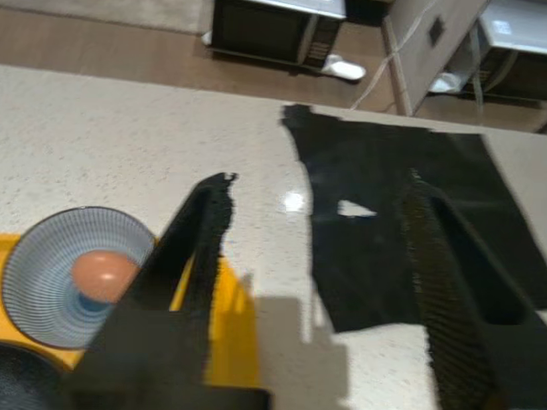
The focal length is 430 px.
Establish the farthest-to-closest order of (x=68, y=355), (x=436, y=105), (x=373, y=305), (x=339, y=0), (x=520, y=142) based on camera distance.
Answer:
(x=436, y=105)
(x=339, y=0)
(x=520, y=142)
(x=373, y=305)
(x=68, y=355)

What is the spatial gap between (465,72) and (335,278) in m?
1.678

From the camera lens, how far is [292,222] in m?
0.459

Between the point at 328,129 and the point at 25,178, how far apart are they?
0.338 m

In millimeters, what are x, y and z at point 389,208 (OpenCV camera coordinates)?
(133, 4, 492)

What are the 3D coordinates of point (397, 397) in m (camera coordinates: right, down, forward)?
(0.113, 0.176, 0.387)

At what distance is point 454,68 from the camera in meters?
1.778

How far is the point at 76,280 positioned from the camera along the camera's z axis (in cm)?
33.7

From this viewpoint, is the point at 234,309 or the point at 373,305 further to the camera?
the point at 373,305

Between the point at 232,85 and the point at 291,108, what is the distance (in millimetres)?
1213

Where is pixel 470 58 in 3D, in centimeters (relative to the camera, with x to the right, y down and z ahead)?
(80.7, -60.2, 173.9)

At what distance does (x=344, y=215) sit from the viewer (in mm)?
476

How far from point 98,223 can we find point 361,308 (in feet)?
0.844

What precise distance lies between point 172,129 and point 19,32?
1.526 meters

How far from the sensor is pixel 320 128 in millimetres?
534

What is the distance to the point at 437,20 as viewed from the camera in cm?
157.3

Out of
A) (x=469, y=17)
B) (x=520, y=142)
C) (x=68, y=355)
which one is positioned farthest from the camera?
(x=469, y=17)

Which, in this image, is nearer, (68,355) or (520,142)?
(68,355)

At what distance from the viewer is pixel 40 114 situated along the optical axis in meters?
0.455

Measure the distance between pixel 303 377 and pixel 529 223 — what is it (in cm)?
33.6

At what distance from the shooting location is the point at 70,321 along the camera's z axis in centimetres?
32.5

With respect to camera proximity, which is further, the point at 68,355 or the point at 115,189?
the point at 115,189

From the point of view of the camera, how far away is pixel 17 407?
310 mm
